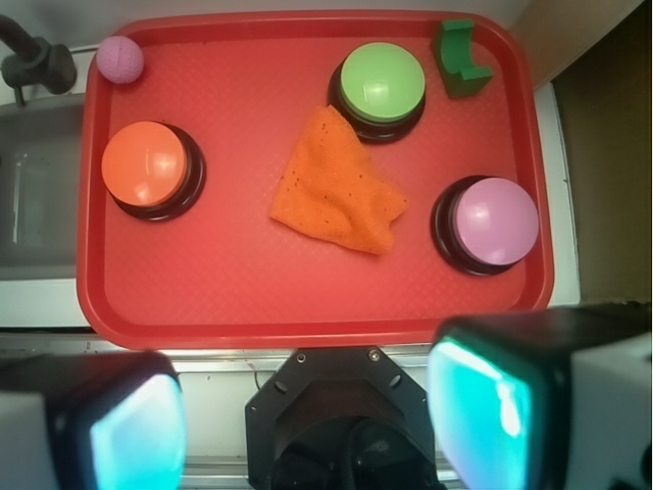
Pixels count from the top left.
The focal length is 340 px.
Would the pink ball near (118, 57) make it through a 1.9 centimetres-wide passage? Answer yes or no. No
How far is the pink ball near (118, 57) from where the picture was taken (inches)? 10.7
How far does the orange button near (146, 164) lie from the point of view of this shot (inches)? 10.0
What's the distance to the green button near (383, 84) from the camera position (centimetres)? 26.9
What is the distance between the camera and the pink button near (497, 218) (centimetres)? 25.8
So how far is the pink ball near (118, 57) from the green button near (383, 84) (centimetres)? 22.4
